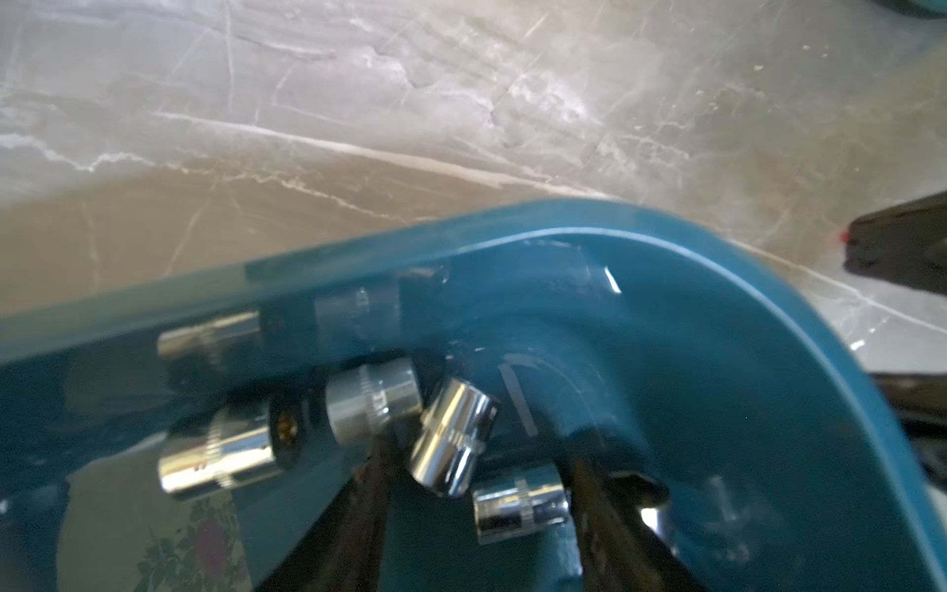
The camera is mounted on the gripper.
gap fingertips the shiny socket near (458,416): 2cm
